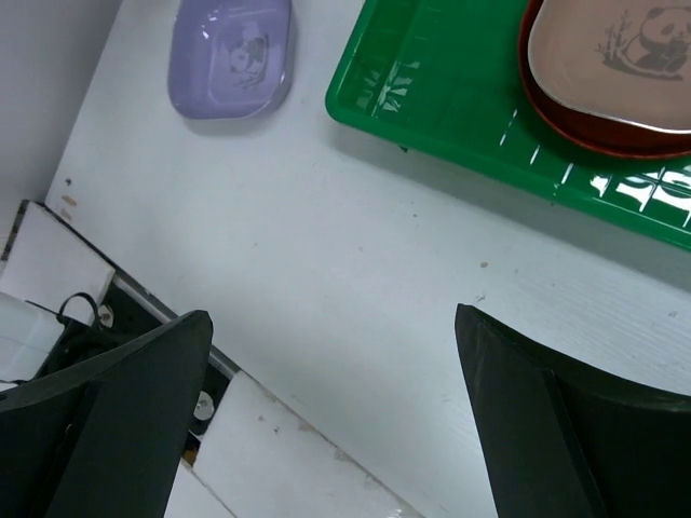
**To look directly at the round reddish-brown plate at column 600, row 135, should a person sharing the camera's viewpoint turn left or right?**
Right

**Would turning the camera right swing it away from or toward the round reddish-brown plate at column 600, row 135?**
Toward

